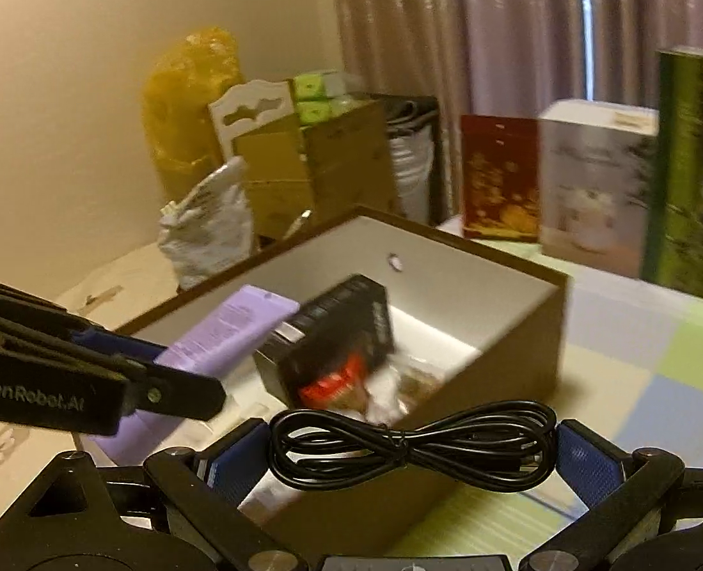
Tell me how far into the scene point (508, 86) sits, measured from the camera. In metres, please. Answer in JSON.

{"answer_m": 1.415}

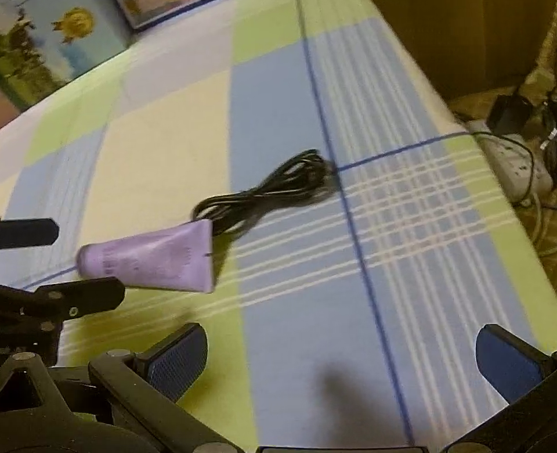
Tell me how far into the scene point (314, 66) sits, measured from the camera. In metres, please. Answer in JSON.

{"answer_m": 0.357}

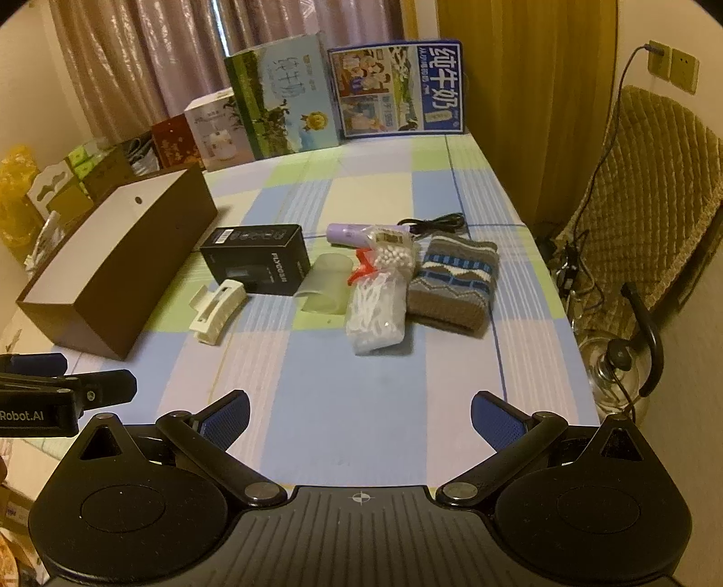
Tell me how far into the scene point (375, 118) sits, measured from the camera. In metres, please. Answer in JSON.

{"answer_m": 0.664}

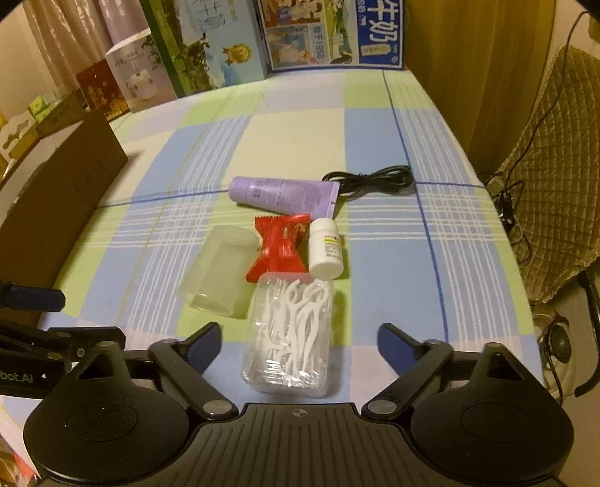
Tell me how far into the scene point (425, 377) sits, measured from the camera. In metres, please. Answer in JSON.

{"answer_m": 0.068}

